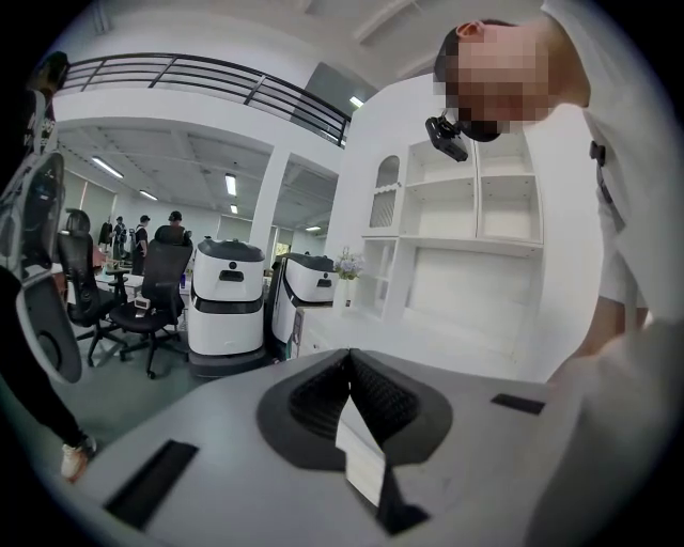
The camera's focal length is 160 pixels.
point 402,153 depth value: 0.88 meters.
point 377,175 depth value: 1.04 meters.
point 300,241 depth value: 6.08 meters.
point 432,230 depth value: 0.98 meters.
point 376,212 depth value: 1.03 meters.
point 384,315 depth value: 0.91 meters.
